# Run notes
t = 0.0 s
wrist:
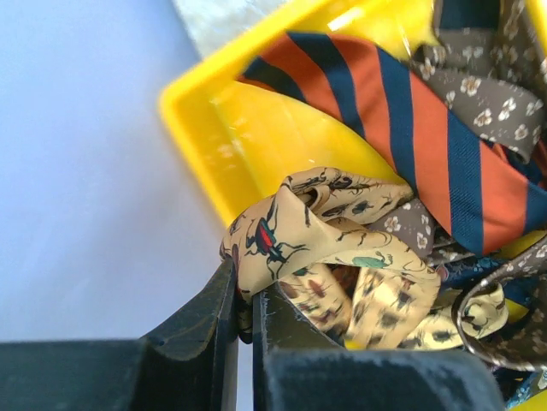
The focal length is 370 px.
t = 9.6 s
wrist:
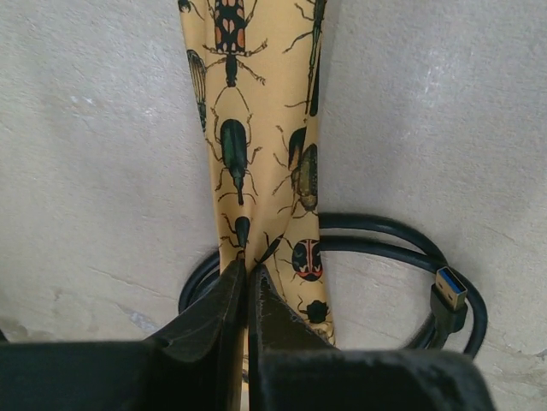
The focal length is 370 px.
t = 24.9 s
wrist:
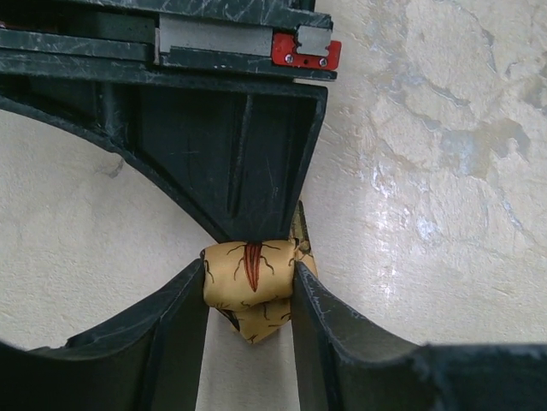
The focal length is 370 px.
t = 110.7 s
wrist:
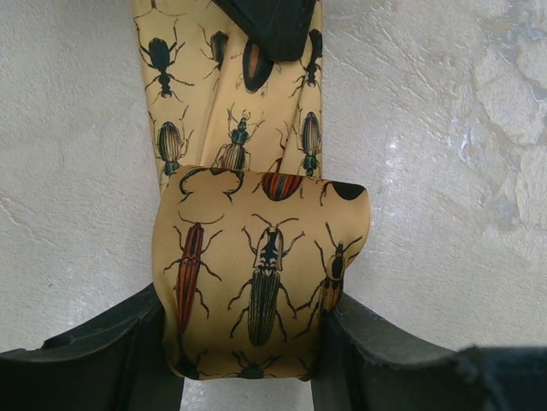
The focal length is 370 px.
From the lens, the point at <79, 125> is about 0.15 m away.
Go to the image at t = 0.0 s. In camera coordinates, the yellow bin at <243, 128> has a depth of 0.32 m.
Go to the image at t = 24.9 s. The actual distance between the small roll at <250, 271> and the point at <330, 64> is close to 0.07 m.
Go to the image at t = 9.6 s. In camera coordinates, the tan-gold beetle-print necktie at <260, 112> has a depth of 0.12 m.
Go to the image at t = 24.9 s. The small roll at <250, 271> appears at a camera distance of 0.13 m.
